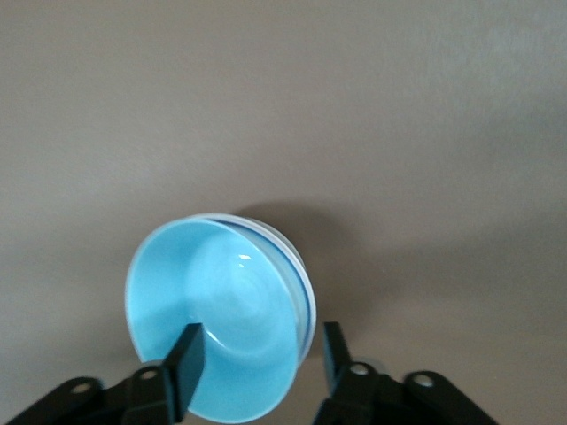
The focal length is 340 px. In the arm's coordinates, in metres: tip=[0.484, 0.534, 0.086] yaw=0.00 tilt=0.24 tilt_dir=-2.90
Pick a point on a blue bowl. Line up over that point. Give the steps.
Blue bowl: pixel (223, 272)
Going straight down, the gripper lands at: (288, 292)
Gap right in the picture ≈ -0.045 m
Gap up in the picture ≈ 0.009 m
Picture right, in the arm's axes = (cos(yaw), sin(yaw)) = (cos(0.00), sin(0.00)) = (1.000, 0.000)
Picture up, in the arm's axes = (-sin(yaw), cos(yaw)) = (0.000, 1.000)
Move = gap right × picture right + gap up × picture up = -0.045 × (1.000, 0.000) + 0.009 × (0.000, 1.000) = (-0.045, 0.009) m
Goal = tip + move = (0.484, 0.534) + (-0.045, 0.009) = (0.439, 0.543) m
Length of the move = √((-0.045)² + 0.009²) = 0.046 m
Lined up already (within 0.02 m)? 0.046 ≥ 0.02, so no
